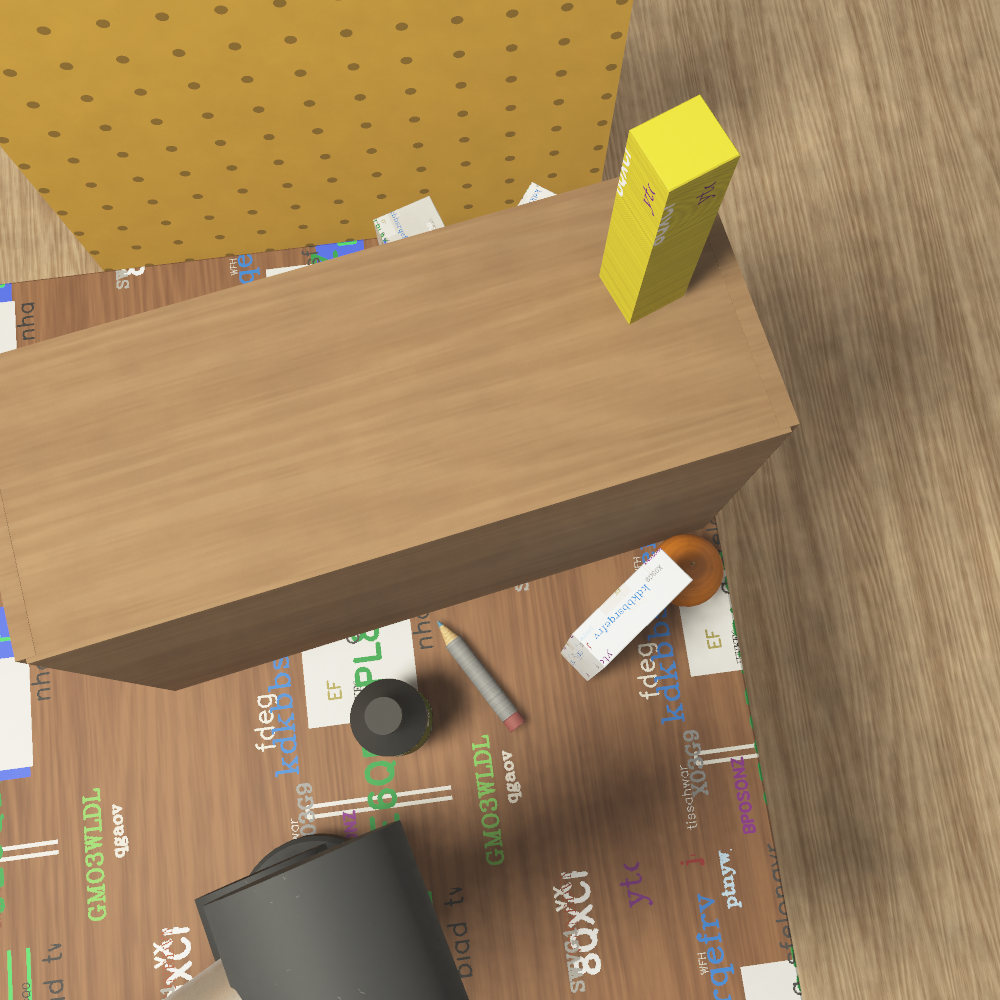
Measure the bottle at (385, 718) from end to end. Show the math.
Real span ~ 6.8 cm
Edges: (350, 718), (432, 718)
Span in the image = 432 - 350 = 82 px
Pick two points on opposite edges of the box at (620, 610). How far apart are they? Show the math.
Real span ~ 3.5 cm
Edges: (608, 598), (640, 630)
Span in the image = sqrt((640 - 608)**2 + (630 - 598)**2) = 45 px
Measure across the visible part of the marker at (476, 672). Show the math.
Real span ~ 12.1 cm
Edges: (437, 621), (517, 726)
Span in the image = sqrt((517 - 437)**2 + (726 - 621)**2) = 132 px
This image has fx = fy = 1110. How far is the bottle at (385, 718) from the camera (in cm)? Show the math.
Distance = focal length * real span / span in the image = 1110 * 6.8 / 82 = 92.0 cm
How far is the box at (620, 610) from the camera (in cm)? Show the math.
Distance = focal length * real span / span in the image = 1110 * 3.5 / 45 = 86.3 cm
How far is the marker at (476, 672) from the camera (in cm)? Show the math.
Distance = focal length * real span / span in the image = 1110 * 12.1 / 132 = 101.8 cm
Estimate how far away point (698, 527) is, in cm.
104.5
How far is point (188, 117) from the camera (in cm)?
128.0
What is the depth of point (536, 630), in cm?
103.9
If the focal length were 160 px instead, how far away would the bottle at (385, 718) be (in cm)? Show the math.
Distance = focal length * real span / span in the image = 160 * 6.8 / 82 = 13.3 cm
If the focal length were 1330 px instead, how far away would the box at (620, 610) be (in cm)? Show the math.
Distance = focal length * real span / span in the image = 1330 * 3.5 / 45 = 103.4 cm
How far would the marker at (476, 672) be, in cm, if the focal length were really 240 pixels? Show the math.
Distance = focal length * real span / span in the image = 240 * 12.1 / 132 = 22.0 cm
